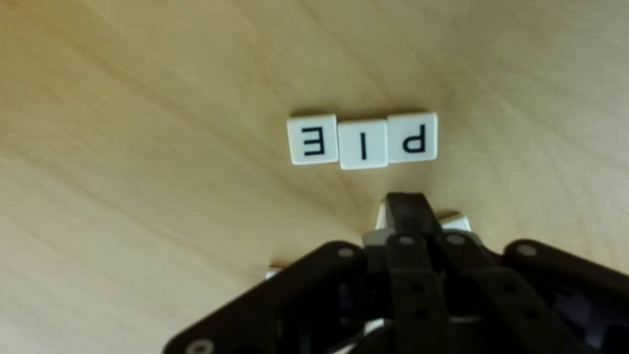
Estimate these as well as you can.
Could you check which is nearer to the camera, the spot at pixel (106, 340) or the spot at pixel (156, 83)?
the spot at pixel (156, 83)
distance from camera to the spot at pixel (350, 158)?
167 mm
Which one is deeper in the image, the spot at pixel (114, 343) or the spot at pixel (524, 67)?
the spot at pixel (114, 343)
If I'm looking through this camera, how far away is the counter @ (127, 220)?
186 mm
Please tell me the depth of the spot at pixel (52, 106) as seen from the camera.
168 mm
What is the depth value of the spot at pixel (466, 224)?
177 mm
